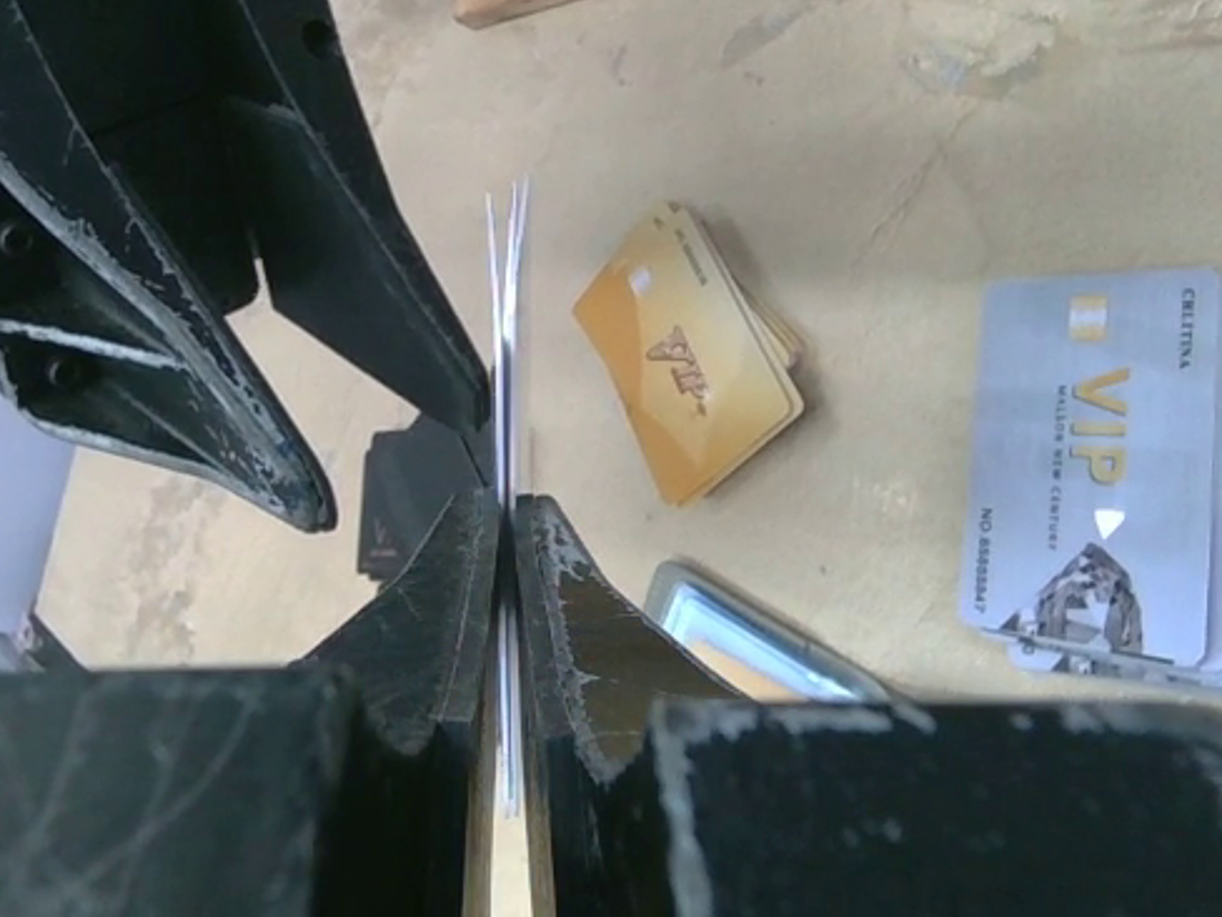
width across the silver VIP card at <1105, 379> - 5 centimetres
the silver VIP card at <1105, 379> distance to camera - 25 centimetres
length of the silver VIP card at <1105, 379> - 9 centimetres
